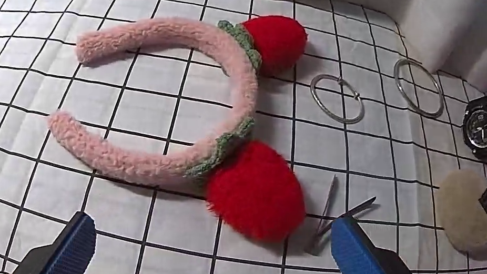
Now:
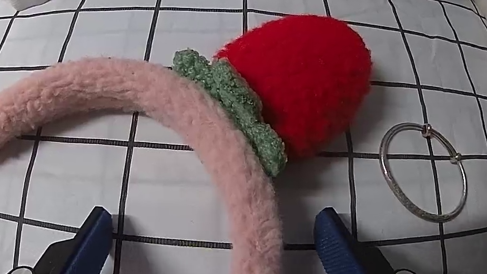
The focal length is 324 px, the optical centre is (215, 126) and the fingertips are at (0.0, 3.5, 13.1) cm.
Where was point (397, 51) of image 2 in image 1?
[330, 44]
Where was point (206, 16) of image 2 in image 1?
[230, 14]
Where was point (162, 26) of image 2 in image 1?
[207, 15]
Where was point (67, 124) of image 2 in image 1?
[155, 49]
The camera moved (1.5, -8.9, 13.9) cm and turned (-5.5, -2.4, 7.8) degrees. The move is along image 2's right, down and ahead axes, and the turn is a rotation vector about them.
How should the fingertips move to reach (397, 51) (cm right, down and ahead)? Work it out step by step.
Match in image 1: (330, 44)
Lens distortion: too large to triangulate
Depth ~ 15.7 cm
Right of the camera ~ 10.2 cm
Down from the camera ~ -4.2 cm
Offset = (right, down, depth) - fingertips = (10.2, -4.2, 15.7) - (0.0, 3.5, 13.1) = (10.2, -7.7, 2.6) cm
Would closing now pinch that exact spot? no
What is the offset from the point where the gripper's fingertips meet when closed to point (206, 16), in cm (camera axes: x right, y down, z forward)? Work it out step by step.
Match in image 1: (230, 14)
Lens distortion: too large to triangulate
Depth ~ 16.4 cm
Right of the camera ~ -0.4 cm
Down from the camera ~ -5.8 cm
Offset = (right, down, depth) - fingertips = (-0.4, -5.8, 16.4) - (0.0, 3.5, 13.1) = (-0.4, -9.3, 3.3) cm
Would closing now pinch that exact spot? no
